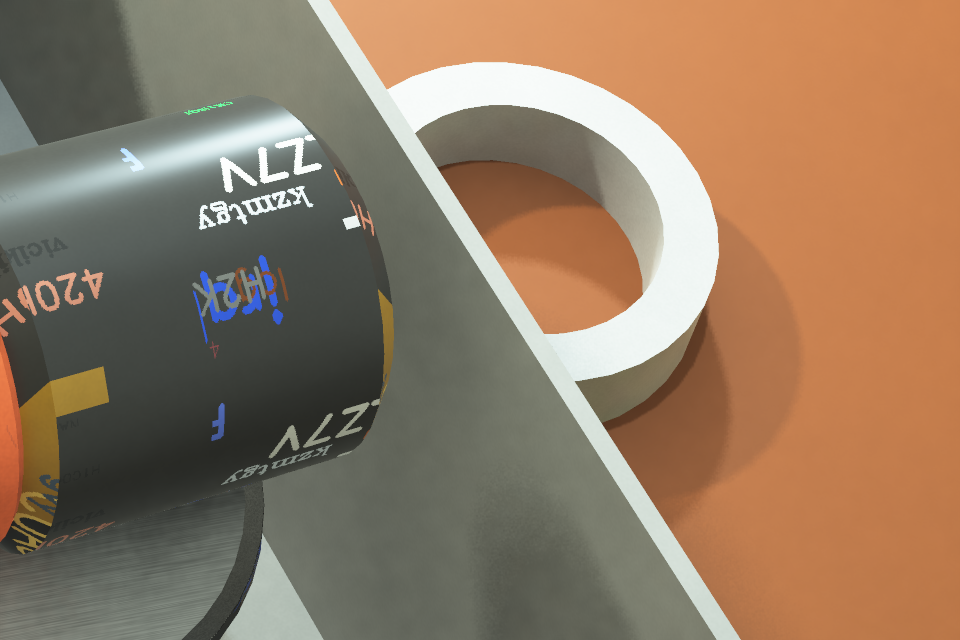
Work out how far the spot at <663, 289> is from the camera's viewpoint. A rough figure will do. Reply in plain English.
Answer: The spot at <663, 289> lies at roughly 36 inches from the camera.
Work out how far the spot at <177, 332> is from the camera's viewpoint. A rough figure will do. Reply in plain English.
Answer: The spot at <177, 332> lies at roughly 26 inches from the camera.
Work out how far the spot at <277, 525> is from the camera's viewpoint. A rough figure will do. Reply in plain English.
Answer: The spot at <277, 525> lies at roughly 33 inches from the camera.
